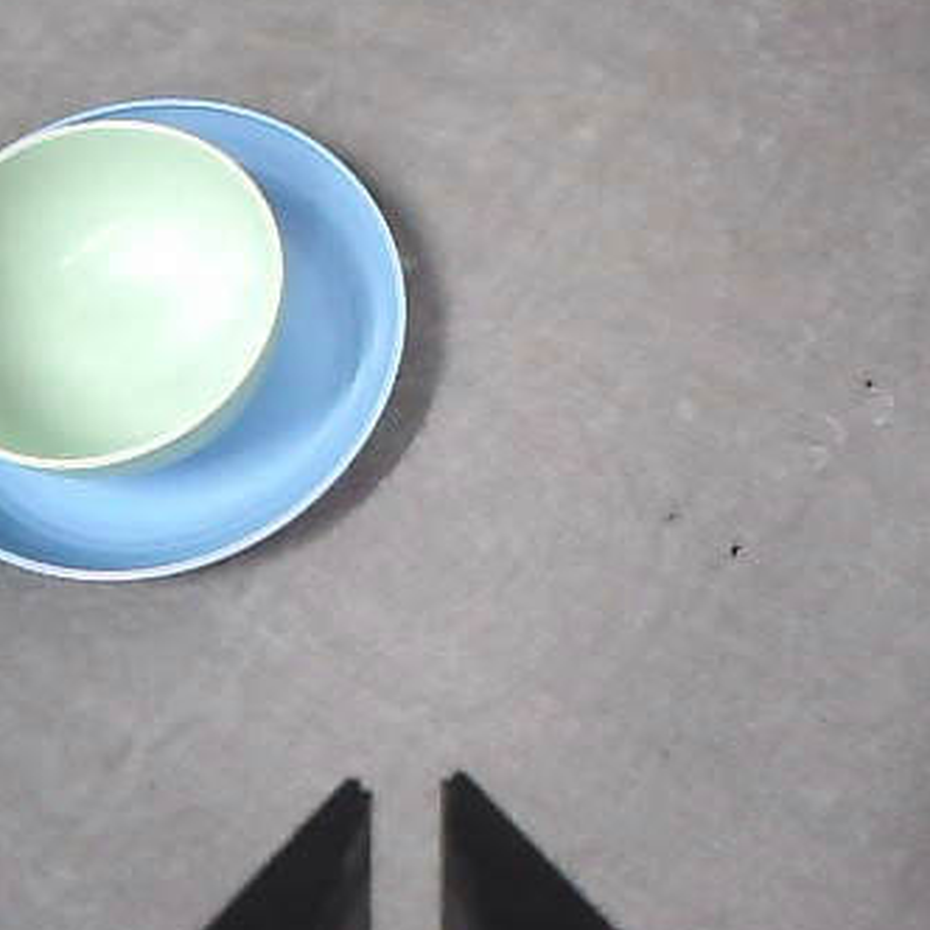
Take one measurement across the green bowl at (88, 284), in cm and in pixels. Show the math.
True size ≈ 12.5 cm
Opposite edges: (89, 124), (89, 469)
Apparent size = 469 - 124 = 345 px
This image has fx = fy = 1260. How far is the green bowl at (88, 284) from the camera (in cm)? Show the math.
Depth = focal length × true size / apparent size = 1260 × 12.5 / 345 = 45.7 cm
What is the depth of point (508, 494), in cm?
46.0
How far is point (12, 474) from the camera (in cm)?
47.8
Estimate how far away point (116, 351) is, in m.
0.487
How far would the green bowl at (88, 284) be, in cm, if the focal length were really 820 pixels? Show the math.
Depth = focal length × true size / apparent size = 820 × 12.5 / 345 = 29.7 cm
